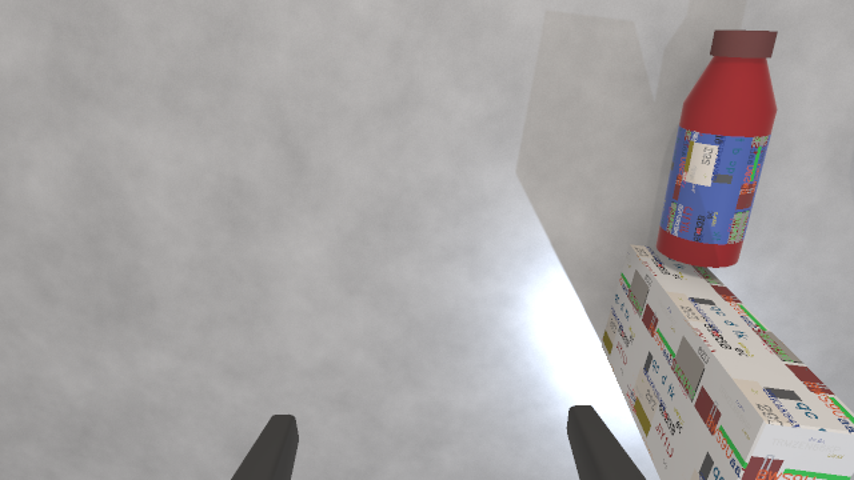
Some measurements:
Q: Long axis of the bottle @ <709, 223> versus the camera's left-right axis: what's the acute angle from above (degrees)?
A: 89°.
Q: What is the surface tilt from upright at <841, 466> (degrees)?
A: 90°.
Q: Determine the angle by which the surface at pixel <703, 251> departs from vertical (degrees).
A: 74°.
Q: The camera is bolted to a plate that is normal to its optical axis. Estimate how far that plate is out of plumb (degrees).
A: 67°.
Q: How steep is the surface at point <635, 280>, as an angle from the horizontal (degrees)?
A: 90°.
